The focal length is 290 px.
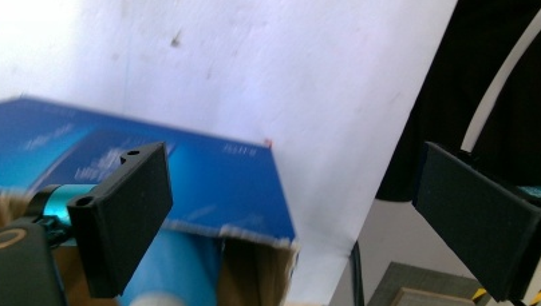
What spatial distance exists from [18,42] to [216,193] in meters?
0.23

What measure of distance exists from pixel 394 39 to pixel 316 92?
93 millimetres

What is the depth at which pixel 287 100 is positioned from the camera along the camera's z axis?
0.30 metres

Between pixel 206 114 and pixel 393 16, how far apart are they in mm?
208

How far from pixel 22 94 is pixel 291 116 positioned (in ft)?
0.85

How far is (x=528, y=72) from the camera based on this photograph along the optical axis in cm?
35.4

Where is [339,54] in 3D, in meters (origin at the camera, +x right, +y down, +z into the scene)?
(0.069, -0.099, 0.291)

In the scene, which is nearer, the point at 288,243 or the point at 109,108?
the point at 288,243

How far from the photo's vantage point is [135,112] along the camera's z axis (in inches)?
11.33

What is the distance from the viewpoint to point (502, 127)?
37.2 centimetres

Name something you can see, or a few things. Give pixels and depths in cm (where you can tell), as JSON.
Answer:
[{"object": "white table cover", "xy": [284, 72], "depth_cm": 29.1}, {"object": "box", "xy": [184, 186], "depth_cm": 19.6}, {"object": "bottle", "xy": [177, 273]}]

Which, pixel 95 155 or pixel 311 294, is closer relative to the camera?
pixel 95 155

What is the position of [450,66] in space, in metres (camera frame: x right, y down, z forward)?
(0.220, -0.106, 0.355)

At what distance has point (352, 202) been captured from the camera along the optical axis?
35.5cm

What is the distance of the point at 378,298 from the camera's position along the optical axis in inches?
50.90

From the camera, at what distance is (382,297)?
4.245 feet

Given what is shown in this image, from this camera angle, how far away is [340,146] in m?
0.33
